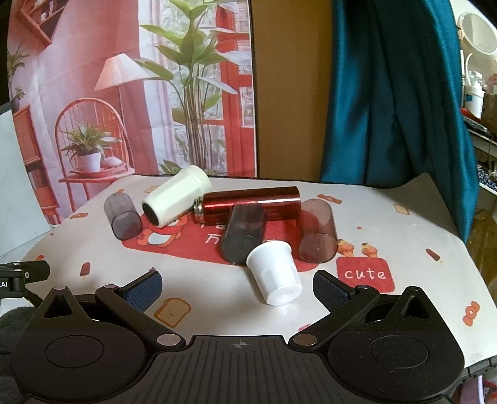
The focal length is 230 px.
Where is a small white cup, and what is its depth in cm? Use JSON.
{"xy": [276, 277], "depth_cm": 27.3}
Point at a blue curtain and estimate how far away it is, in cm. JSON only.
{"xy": [398, 93], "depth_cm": 35.6}
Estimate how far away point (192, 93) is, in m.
0.717
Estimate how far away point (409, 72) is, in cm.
30.8
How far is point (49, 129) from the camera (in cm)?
76.1
